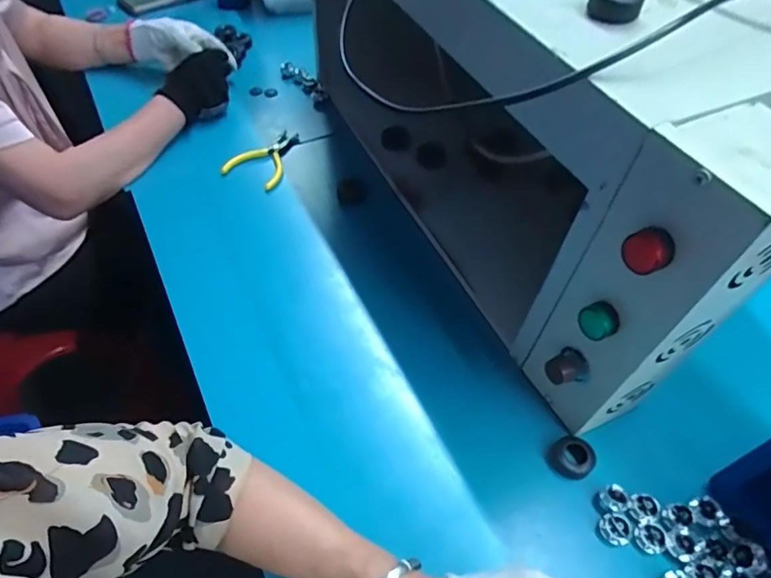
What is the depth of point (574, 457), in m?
0.474
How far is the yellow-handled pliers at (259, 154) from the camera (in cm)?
72.5
